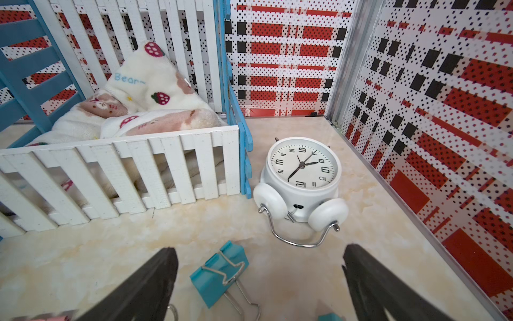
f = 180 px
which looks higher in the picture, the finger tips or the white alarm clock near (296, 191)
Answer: the white alarm clock near (296, 191)
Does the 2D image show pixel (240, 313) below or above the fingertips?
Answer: below
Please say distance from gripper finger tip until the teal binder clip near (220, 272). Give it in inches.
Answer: 3.6in
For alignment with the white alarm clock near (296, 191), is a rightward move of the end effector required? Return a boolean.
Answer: true
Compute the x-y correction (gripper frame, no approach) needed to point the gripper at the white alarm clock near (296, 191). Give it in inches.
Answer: right: 1.7in; down: 1.6in
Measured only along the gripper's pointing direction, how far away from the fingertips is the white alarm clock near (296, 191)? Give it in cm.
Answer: 11.3cm
